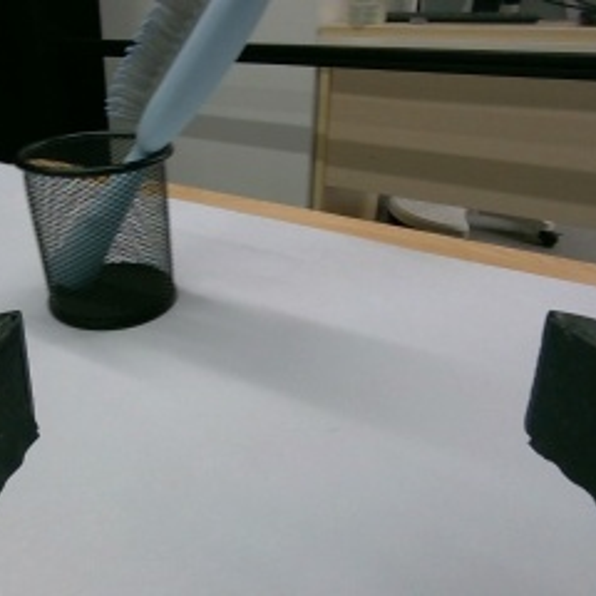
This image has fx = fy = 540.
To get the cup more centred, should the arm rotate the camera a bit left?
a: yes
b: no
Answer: a: yes
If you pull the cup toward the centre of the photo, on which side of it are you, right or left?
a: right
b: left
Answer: a: right
